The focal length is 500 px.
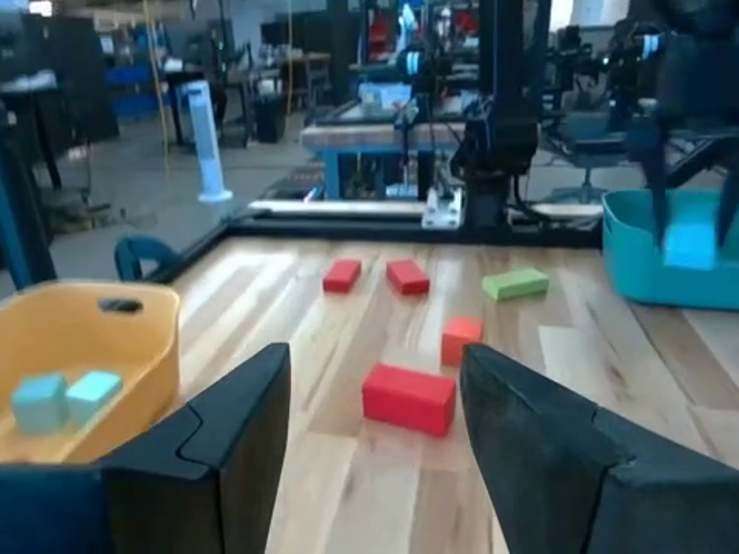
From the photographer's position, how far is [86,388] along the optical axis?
0.345 metres

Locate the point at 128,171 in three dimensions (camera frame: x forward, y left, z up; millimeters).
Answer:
(4942, 2469, 1079)

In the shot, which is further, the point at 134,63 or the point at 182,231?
the point at 134,63

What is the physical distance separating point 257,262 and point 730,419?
496 millimetres

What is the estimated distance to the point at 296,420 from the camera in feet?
1.186

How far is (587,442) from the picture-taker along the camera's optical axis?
0.219 ft

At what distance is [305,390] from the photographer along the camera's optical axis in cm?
39.4

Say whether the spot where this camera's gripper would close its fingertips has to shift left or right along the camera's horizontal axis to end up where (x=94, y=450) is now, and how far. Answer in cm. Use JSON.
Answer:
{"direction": "left", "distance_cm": 16.9}

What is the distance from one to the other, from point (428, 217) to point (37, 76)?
14.317 feet

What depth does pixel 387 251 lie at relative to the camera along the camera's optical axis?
0.653 metres

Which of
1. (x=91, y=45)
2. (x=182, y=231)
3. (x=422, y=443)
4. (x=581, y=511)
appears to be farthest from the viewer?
(x=91, y=45)

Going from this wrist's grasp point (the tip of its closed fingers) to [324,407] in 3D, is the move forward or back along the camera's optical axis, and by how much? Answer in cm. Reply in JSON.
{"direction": "forward", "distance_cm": 26.4}

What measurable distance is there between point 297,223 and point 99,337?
14.18 inches

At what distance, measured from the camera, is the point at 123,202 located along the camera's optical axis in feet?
13.341

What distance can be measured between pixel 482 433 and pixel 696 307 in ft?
1.590

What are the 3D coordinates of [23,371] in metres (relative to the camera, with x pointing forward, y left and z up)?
(0.377, 0.276, -0.076)

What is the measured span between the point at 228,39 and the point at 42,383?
527.4cm

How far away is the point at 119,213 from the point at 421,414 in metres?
4.031

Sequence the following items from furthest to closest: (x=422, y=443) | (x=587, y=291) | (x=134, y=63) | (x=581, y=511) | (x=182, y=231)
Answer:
(x=134, y=63) → (x=182, y=231) → (x=587, y=291) → (x=422, y=443) → (x=581, y=511)

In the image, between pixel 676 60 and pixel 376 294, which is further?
pixel 376 294

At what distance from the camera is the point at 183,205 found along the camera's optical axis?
389.9 centimetres

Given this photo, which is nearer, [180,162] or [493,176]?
[493,176]

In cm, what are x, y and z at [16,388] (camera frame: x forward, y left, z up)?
(37.0, 27.7, -8.8)

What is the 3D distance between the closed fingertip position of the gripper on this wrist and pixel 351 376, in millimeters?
307

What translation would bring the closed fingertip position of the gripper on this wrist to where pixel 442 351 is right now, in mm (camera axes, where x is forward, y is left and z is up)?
(306, -57, -42)

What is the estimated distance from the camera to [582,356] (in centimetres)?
42.5

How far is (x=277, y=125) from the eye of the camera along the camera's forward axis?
5.304 meters
